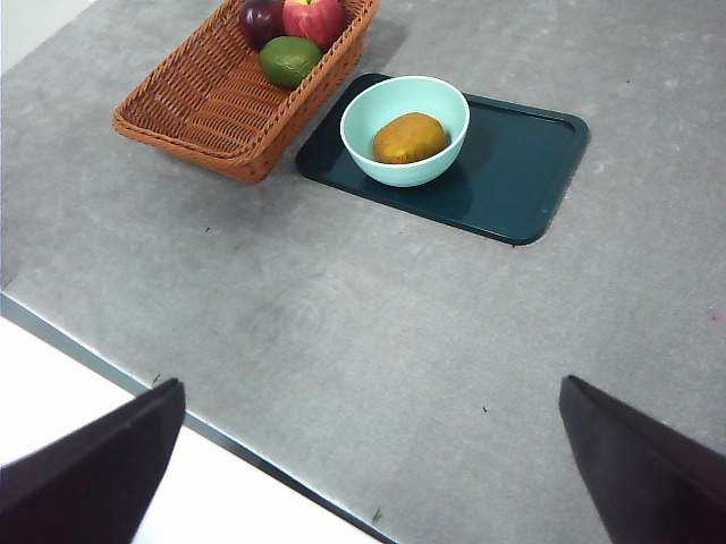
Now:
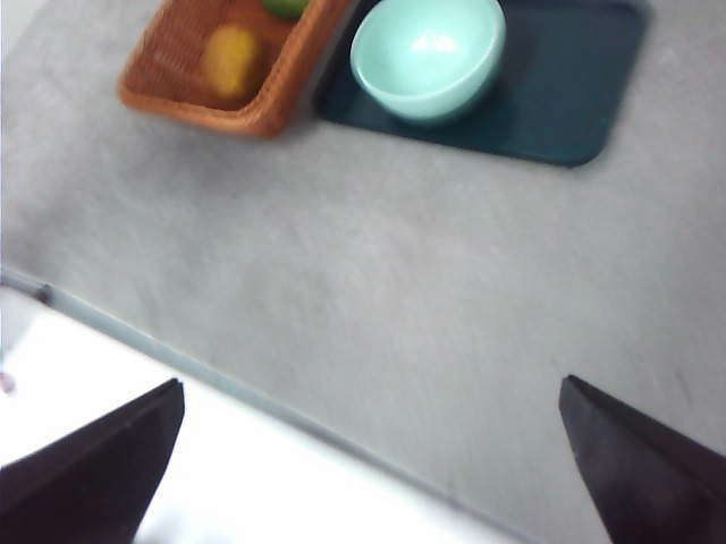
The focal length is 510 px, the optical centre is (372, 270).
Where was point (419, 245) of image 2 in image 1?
[375, 293]
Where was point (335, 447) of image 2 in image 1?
[268, 474]
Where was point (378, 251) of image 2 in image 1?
[337, 294]
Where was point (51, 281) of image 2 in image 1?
[2, 287]
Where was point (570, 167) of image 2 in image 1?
[513, 245]
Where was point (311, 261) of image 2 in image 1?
[272, 296]
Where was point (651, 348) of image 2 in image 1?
hidden
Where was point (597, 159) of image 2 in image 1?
[537, 241]
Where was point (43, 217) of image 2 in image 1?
[7, 224]
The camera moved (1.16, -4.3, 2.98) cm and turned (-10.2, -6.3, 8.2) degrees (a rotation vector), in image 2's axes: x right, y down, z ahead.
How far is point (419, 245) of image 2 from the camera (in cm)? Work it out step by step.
In image 1: (375, 293)
Lens distortion: small
Without the rotation = (375, 293) rotated by (10.2, 6.3, -8.2) degrees = (428, 197)
Shift in y = 197 − 245 = -48 px
Pixels from centre = 197 − 270 = -73 px
Depth = (focal length × move down − pixels from centre × move ahead) / shift = (510 × (-4.3) − (-73) × 2.98) / (-48) = (-2193 − (-217.54)) / (-48) = -1975.46 / (-48) = 41.2 cm
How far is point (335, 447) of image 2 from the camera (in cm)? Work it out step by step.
In image 1: (268, 474)
Lens distortion: small
Without the rotation = (268, 474) rotated by (10.2, 6.3, -8.2) degrees = (351, 381)
Shift in y = 381 − 447 = -66 px
Pixels from centre = 381 − 270 = 111 px
Depth = (focal length × move down − pixels from centre × move ahead) / shift = (510 × (-4.3) − 111 × 2.98) / (-66) = (-2193 − 330.78) / (-66) = -2523.78 / (-66) = 38.2 cm
